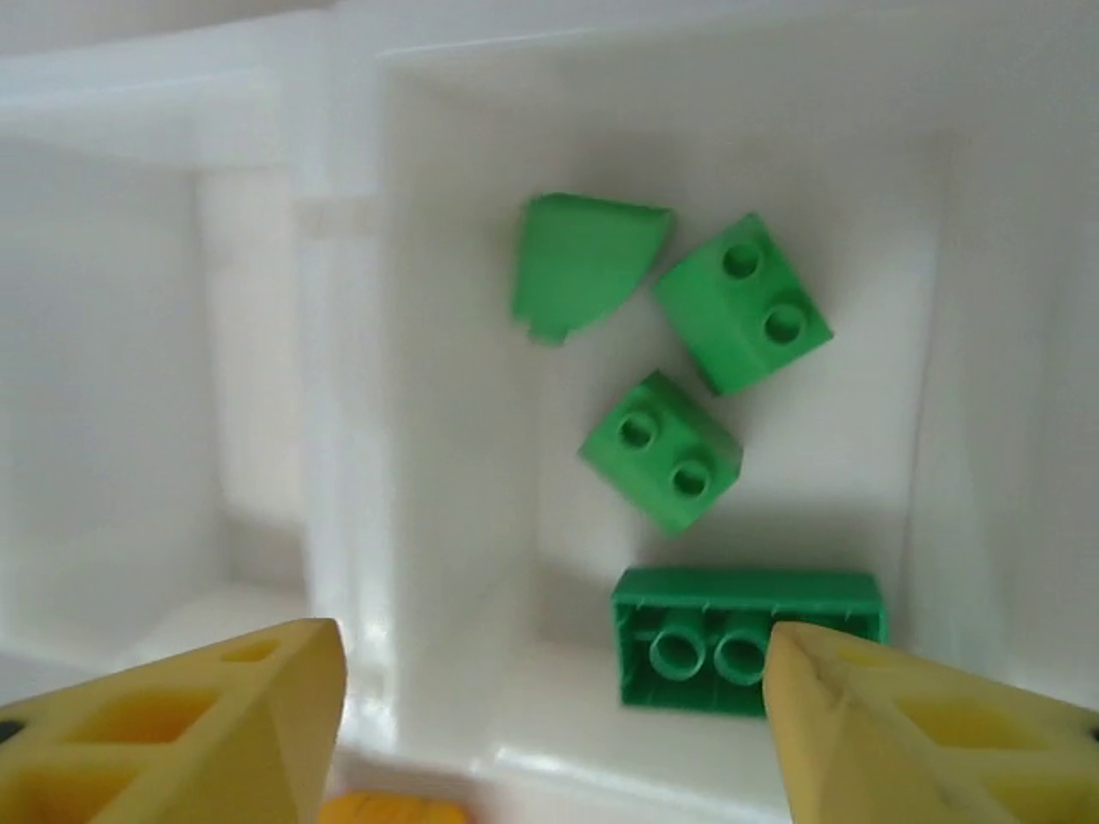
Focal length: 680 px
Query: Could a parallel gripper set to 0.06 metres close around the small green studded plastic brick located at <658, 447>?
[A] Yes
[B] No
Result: A
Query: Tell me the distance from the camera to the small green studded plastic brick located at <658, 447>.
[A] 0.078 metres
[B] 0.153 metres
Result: B
